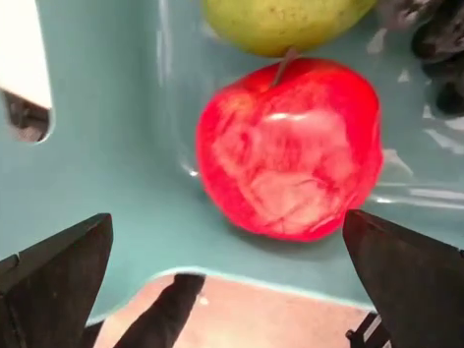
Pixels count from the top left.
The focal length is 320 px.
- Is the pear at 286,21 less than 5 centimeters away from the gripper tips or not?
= no
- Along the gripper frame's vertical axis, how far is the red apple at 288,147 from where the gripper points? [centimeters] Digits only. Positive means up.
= 2.3
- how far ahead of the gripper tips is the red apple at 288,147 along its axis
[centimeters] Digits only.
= 2.0
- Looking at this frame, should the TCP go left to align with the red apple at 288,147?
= no
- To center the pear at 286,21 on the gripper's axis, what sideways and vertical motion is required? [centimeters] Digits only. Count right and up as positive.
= [1.7, 6.6]
